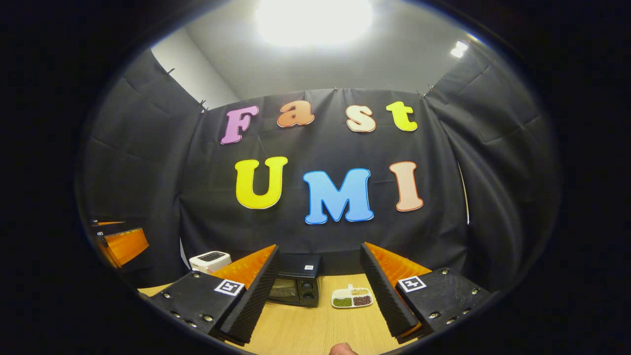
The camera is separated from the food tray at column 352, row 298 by 43.8 centimeters.
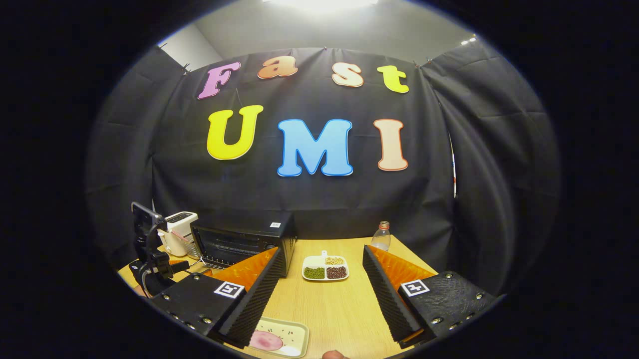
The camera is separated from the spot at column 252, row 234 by 39.3 centimeters.
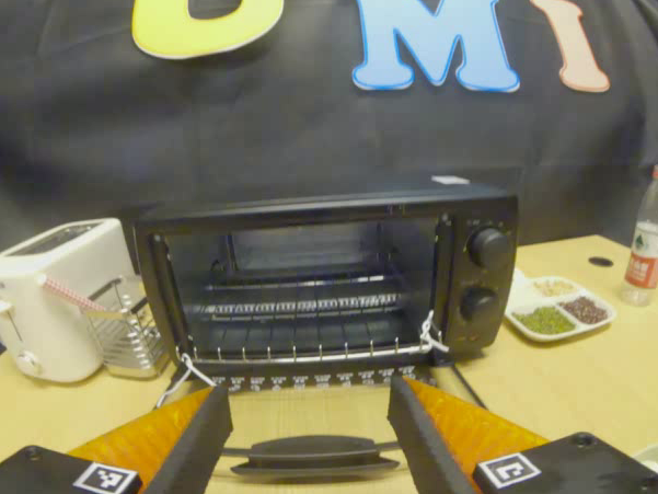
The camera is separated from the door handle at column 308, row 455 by 21.8 centimeters.
